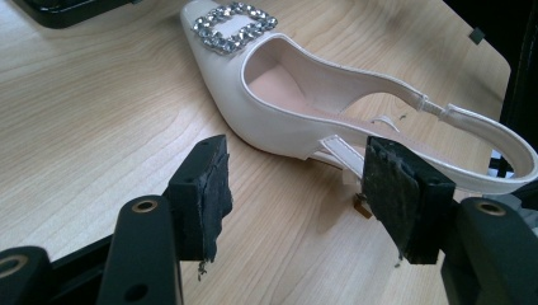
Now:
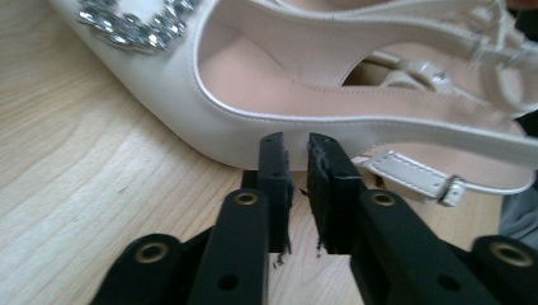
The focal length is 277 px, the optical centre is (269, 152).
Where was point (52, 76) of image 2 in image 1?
[162, 86]
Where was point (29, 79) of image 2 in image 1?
[150, 87]
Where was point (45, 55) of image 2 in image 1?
[158, 72]
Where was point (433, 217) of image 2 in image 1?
hidden
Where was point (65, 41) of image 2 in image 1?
[169, 64]
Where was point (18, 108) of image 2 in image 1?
[145, 103]
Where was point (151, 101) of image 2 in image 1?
[224, 102]
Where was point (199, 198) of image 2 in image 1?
[249, 168]
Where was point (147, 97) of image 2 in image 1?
[222, 99]
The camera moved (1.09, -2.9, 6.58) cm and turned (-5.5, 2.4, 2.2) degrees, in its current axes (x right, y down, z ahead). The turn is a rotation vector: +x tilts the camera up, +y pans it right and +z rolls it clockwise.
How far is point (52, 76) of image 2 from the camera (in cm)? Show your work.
Same point in image 1: (162, 86)
Lens distortion: small
Without the rotation = (162, 86) rotated by (5.5, -2.4, -2.2) degrees = (142, 60)
Disparity in x = 142 - 52 = 90 px
Pixels from centre = 142 - 269 = -127 px
Depth = (focal length * move right - pixels from centre * move ahead) / disparity = (277 * 1.09 - (-127) * 6.58) / 90 = (301.93 - (-835.66)) / 90 = 1137.59 / 90 = 12.6 cm
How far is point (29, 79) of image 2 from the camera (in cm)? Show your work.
Same point in image 1: (150, 87)
Lens distortion: small
Without the rotation = (150, 87) rotated by (5.5, -2.4, -2.2) degrees = (129, 62)
Disparity in x = 129 - 29 = 100 px
Pixels from centre = 129 - 269 = -140 px
Depth = (focal length * move right - pixels from centre * move ahead) / disparity = (277 * 1.09 - (-140) * 6.58) / 100 = (301.93 - (-921.2)) / 100 = 1223.13 / 100 = 12.2 cm
